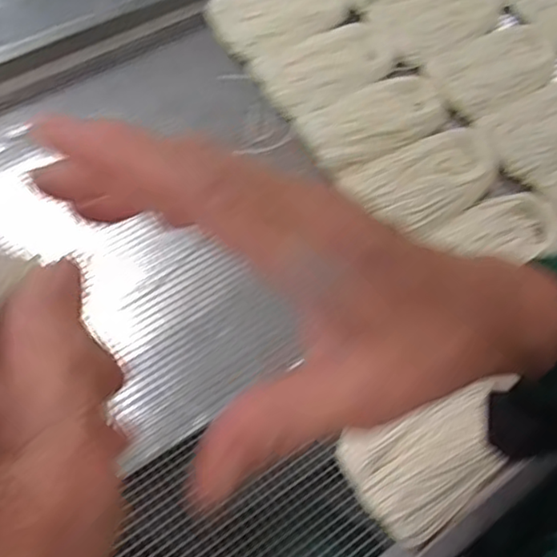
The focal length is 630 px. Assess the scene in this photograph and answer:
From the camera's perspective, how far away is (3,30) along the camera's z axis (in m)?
0.734

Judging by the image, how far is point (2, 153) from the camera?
616 millimetres

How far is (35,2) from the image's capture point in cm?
75.5

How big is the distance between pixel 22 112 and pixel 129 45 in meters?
0.128

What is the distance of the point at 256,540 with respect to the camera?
45.0 centimetres

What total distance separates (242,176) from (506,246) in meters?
0.392

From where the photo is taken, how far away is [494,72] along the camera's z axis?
1.975 feet

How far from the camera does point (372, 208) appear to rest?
0.547m

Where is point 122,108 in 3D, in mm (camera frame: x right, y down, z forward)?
(-147, -167, 653)

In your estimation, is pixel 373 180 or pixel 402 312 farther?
pixel 373 180

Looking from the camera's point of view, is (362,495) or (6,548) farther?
(362,495)

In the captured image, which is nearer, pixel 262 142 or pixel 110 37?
pixel 262 142

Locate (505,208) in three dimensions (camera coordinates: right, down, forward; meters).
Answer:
(0.204, -0.063, 0.536)

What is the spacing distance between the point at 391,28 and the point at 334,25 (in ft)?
0.204

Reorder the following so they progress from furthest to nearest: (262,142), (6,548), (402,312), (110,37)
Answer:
(110,37) → (262,142) → (402,312) → (6,548)

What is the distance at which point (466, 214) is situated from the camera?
53.8cm

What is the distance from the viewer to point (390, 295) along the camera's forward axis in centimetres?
19.8

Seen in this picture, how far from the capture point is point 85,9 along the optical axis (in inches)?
29.10

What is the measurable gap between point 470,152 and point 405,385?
41.1cm

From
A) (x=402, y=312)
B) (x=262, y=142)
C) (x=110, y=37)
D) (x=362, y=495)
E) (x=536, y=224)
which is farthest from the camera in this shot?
(x=110, y=37)

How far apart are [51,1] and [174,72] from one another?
0.198 meters

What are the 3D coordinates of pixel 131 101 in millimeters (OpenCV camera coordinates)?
(-139, -175, 656)
